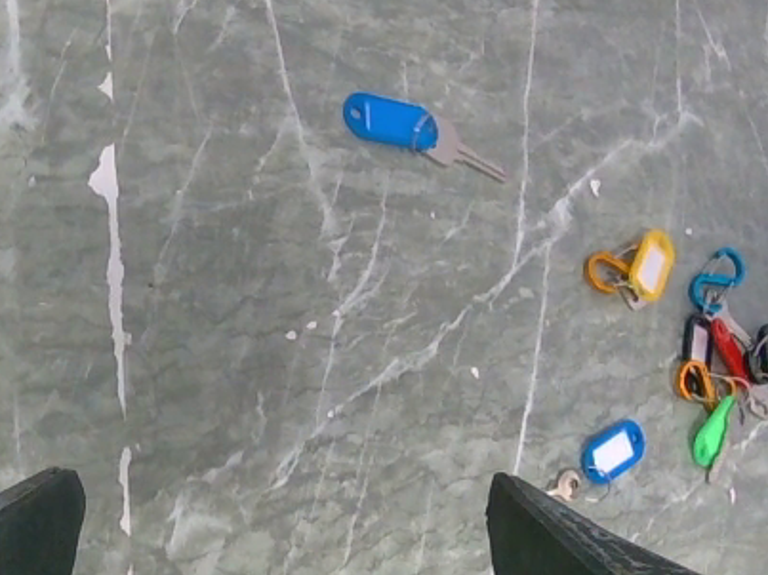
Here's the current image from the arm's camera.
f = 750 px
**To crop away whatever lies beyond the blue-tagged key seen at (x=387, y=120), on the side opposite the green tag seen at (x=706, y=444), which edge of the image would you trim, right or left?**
Left.

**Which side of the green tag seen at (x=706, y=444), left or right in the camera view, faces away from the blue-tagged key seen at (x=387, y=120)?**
Right.

